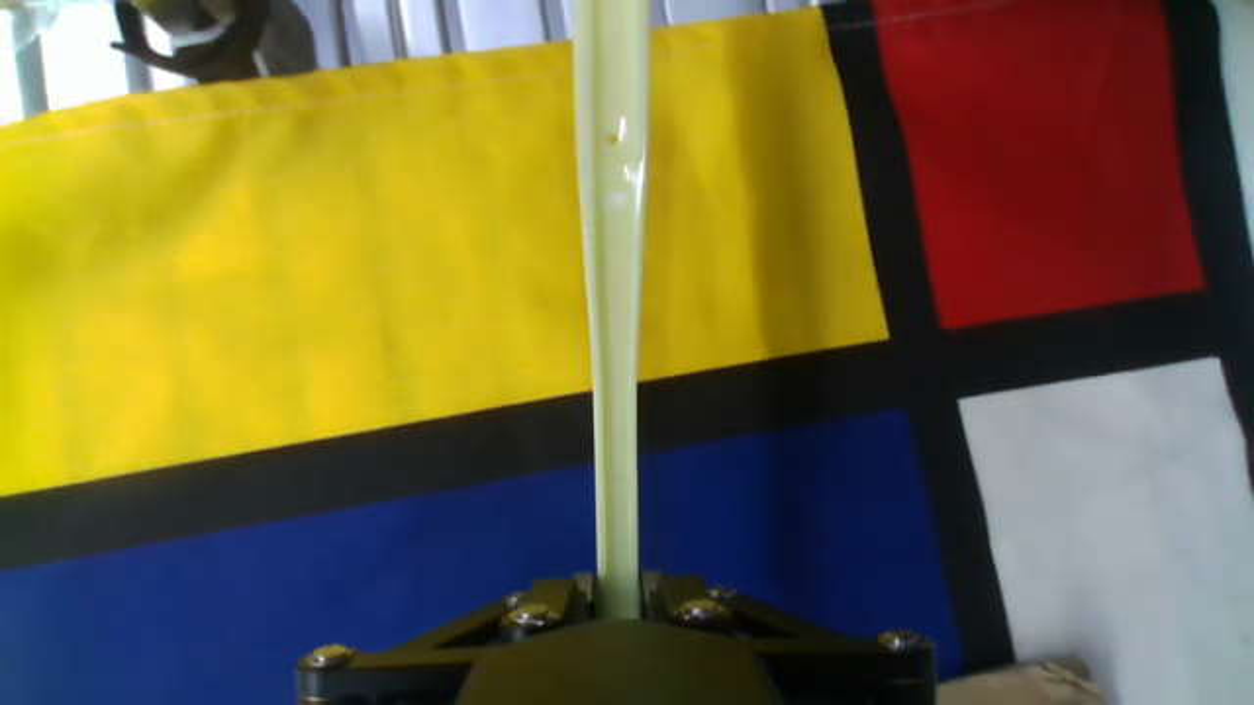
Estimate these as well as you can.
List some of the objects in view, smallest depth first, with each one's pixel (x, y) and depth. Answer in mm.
1. black plastic part: [230, 55], 306 mm
2. colorful color-block cloth: [947, 333], 334 mm

